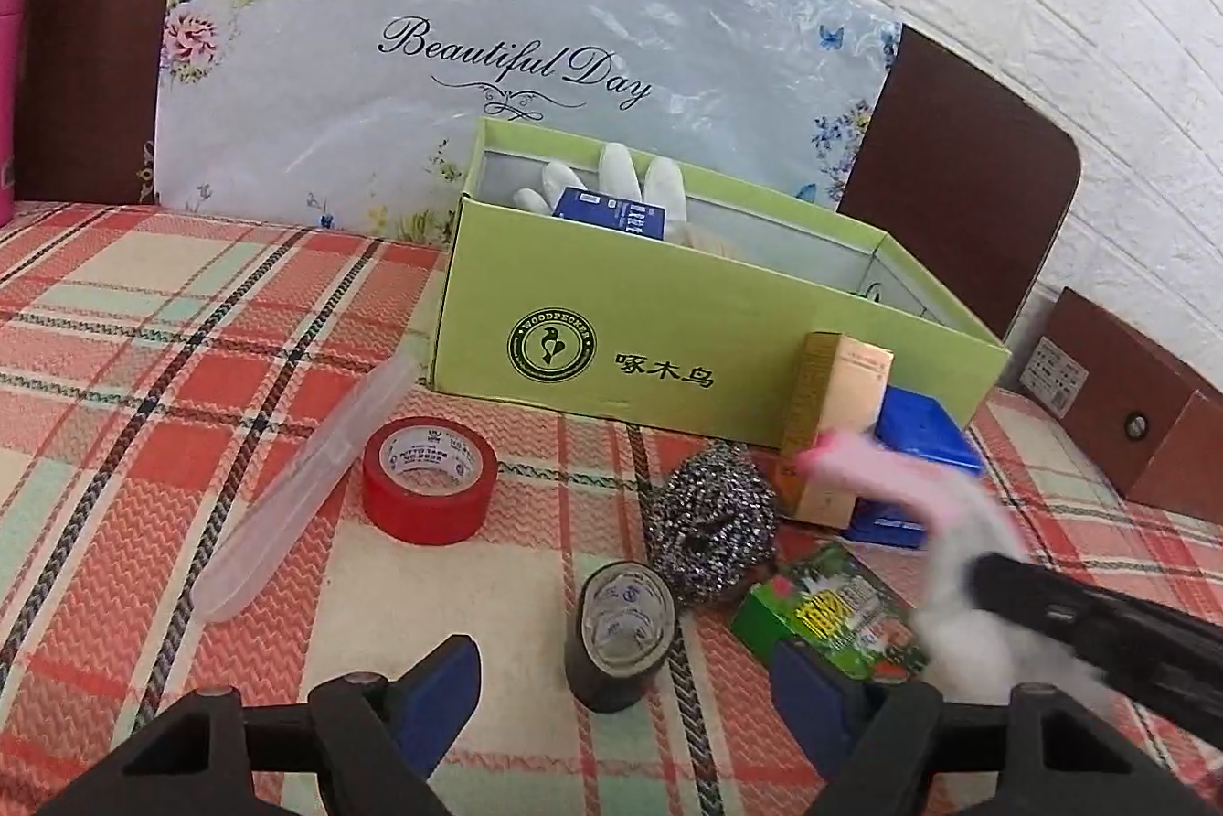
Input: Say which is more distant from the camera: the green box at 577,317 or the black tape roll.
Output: The green box.
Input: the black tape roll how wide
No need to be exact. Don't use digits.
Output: Three centimetres.
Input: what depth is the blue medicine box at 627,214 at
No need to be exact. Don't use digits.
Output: Thirty-three centimetres.
